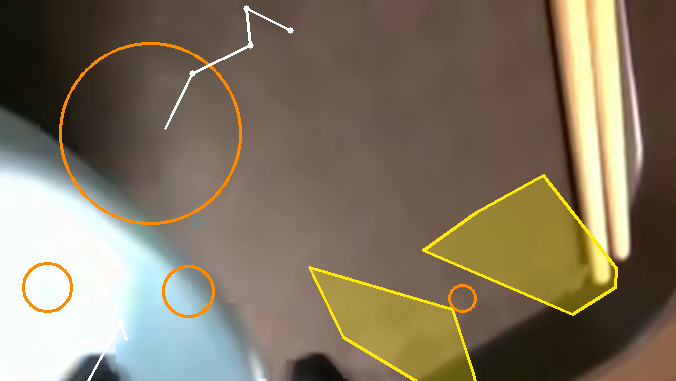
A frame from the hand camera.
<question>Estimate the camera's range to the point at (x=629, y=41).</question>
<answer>19.7 centimetres</answer>
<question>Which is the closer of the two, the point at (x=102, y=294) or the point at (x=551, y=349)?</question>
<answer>the point at (x=102, y=294)</answer>
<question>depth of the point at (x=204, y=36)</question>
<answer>14.7 centimetres</answer>
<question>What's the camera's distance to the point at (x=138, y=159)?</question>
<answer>14.9 centimetres</answer>
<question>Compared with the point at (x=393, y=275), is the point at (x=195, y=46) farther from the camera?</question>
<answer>no</answer>
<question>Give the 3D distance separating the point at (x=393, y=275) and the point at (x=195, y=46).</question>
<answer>7.6 centimetres</answer>
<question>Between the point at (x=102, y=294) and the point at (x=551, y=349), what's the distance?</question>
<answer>12.1 centimetres</answer>
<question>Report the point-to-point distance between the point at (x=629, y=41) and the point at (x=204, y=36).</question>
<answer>10.8 centimetres</answer>
